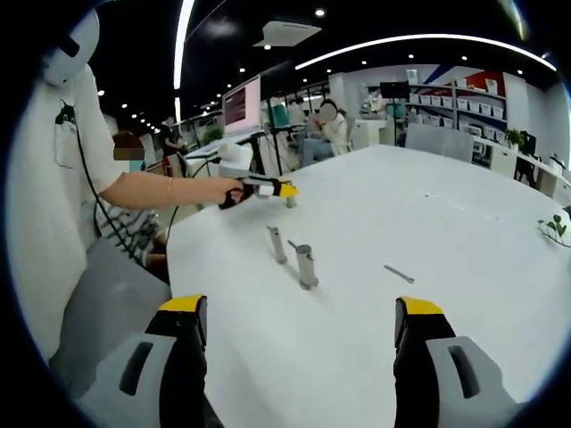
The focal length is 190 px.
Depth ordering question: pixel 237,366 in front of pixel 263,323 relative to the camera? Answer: Yes
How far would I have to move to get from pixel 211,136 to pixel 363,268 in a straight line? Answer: Around 3.353 metres
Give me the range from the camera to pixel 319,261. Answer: Around 0.290 metres
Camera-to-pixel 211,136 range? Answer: Around 2.839 metres
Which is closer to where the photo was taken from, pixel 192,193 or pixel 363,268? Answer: Pixel 363,268
